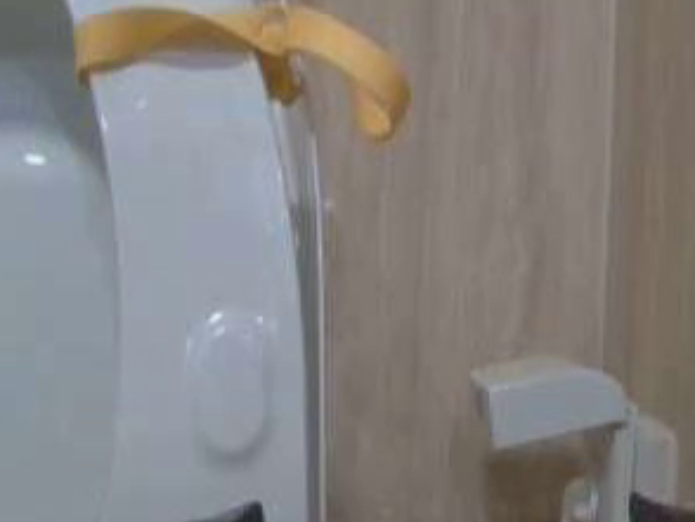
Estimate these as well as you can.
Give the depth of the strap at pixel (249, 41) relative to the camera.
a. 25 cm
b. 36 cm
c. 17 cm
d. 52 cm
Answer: b
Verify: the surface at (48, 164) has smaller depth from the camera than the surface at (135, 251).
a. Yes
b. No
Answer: b
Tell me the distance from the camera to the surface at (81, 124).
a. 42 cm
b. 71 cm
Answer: a
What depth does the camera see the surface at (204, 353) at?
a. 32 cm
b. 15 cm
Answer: a
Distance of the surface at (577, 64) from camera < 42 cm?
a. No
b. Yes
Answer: a
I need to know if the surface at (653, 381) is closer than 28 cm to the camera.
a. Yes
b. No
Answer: b
